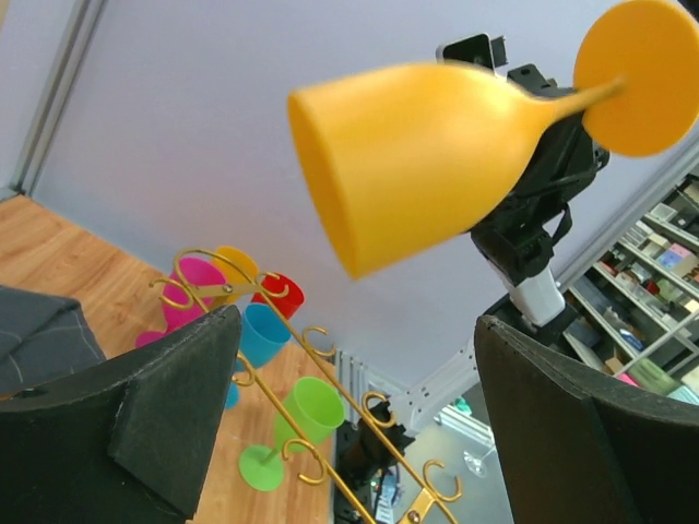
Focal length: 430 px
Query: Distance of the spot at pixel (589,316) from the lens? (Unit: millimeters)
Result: approx. 4728 mm
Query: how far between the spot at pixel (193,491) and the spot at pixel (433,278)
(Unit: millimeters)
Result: approx. 856 mm
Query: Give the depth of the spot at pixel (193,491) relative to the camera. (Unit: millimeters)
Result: approx. 111 mm
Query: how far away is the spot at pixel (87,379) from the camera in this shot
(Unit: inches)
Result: approx. 3.2 in
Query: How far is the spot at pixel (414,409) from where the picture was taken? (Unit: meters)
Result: approx. 0.668 m
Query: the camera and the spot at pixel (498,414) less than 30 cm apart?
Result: yep
